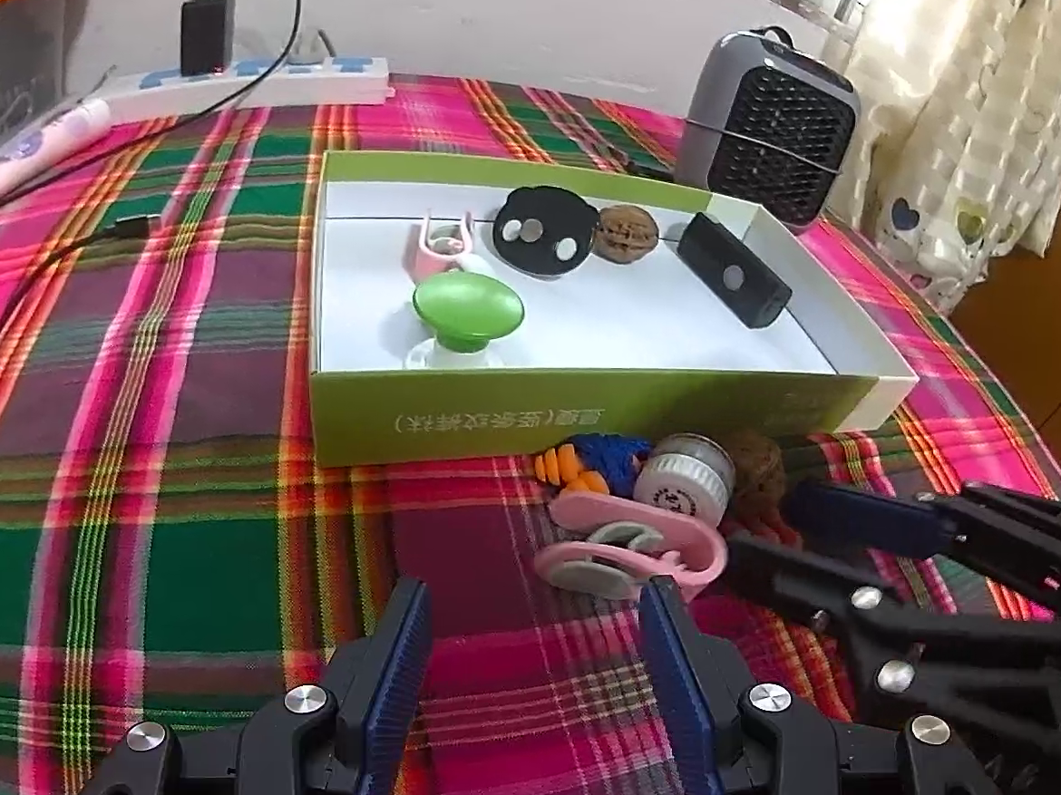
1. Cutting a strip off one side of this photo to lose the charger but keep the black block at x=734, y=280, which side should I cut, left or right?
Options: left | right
left
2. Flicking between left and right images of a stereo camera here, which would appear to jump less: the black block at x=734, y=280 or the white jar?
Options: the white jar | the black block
the black block
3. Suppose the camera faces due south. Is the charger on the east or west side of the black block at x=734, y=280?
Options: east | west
east
